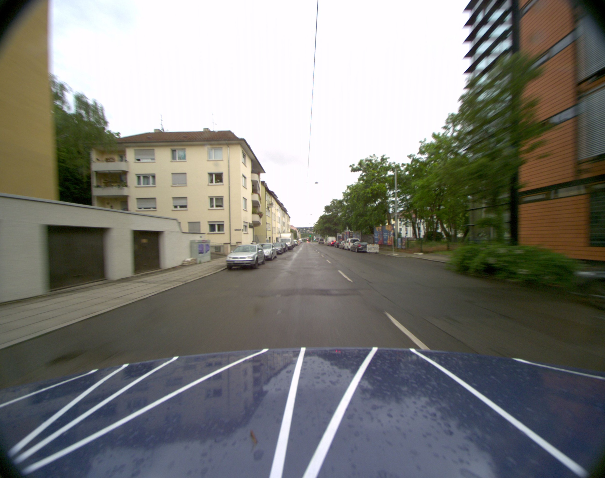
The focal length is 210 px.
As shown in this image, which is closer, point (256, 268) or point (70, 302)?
point (70, 302)

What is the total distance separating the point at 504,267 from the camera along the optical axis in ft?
25.0

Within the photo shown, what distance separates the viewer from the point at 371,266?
1581 cm

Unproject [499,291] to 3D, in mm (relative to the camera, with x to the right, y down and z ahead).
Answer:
(7035, 1809, 7629)

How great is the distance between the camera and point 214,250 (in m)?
25.9

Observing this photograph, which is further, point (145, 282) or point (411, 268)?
point (411, 268)

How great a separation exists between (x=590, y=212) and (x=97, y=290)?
61.8 feet

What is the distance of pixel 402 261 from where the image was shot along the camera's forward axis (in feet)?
60.3

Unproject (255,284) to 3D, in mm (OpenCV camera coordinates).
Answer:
(-1890, 1704, 8369)

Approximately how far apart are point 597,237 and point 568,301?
4.15 meters

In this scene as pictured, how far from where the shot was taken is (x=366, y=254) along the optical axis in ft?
83.6

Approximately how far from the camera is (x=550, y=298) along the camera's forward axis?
6800 mm

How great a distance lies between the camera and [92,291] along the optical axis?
7.40 m

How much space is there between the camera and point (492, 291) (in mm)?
8108

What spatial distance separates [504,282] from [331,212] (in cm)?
6650

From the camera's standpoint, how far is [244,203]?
26.7 m

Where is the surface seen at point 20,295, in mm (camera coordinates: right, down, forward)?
(-7545, 1440, 5652)

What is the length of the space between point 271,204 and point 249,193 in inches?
571

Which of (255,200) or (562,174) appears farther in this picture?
(255,200)

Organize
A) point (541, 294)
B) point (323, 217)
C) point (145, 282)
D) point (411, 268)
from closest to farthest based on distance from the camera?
point (541, 294) < point (145, 282) < point (411, 268) < point (323, 217)

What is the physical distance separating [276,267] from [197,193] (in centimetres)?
1758

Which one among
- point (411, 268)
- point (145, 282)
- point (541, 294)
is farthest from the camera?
point (411, 268)

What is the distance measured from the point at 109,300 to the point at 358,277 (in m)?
9.96
